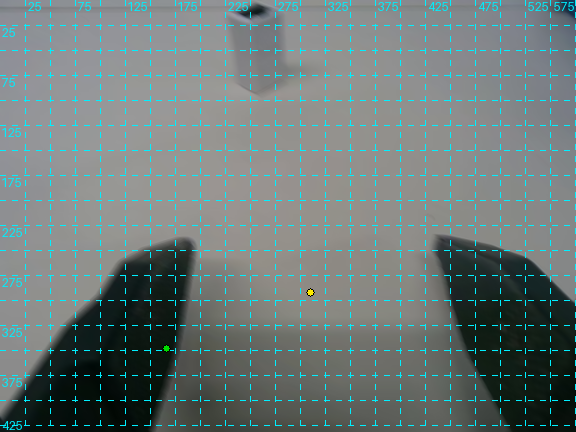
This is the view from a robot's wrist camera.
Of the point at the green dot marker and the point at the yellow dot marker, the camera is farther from the point at the yellow dot marker.
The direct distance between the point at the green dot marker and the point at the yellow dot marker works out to 1.6 inches.
